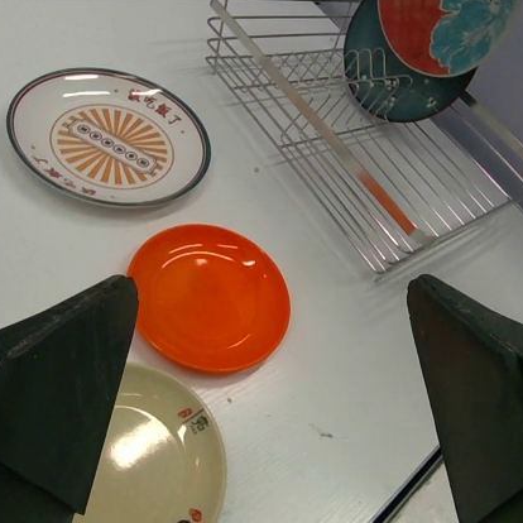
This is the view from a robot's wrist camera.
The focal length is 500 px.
(1) The orange-red plate at pixel (x=214, y=292) doesn't move. Which way, right or left, does the dish rack at pixel (x=446, y=169) need to travel in the image to reach it?
Solution: Left.
(2) If someone dragged the white sunburst plate at pixel (x=106, y=137) to the dish rack at pixel (x=446, y=169), would that drag bring the object closer to the camera or farther from it?
Solution: Farther.
(3) The orange-red plate at pixel (x=214, y=292) is fixed in place; which horizontal direction should the white sunburst plate at pixel (x=106, y=137) be shifted to reach it?
Solution: Right.
(4) To end up at the dish rack at pixel (x=446, y=169), does the orange-red plate at pixel (x=214, y=292) have to move farther from the camera or closer to it?
Solution: Farther.
(5) To end up at the dish rack at pixel (x=446, y=169), should the cream plate at pixel (x=163, y=460) be nudged left or right?
Solution: Right.
(6) Would a robot that picked up the white sunburst plate at pixel (x=106, y=137) and carried it to the cream plate at pixel (x=163, y=460) need to move it farther from the camera or closer to the camera?
Solution: Closer.
(7) In image coordinates, must the white sunburst plate at pixel (x=106, y=137) move up or down to reach the cream plate at pixel (x=163, y=460)?
Solution: Down.
(8) Is the white sunburst plate at pixel (x=106, y=137) too wide to fit between gripper fingers opened all the way to 8 cm? Yes or no?
Solution: Yes.
